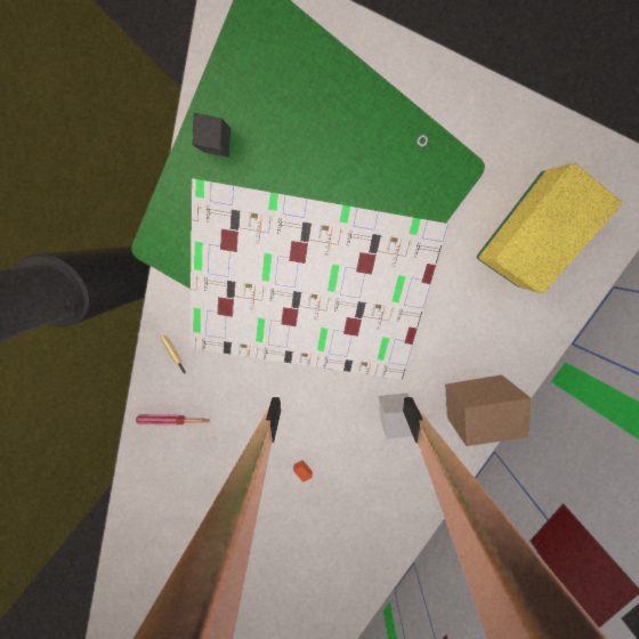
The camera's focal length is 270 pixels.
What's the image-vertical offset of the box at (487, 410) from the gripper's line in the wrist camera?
Go 115 mm down.

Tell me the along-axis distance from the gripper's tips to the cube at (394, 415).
The cube at (394, 415) is 150 mm ahead.

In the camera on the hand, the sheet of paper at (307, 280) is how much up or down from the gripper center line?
Looks like 33 mm up.

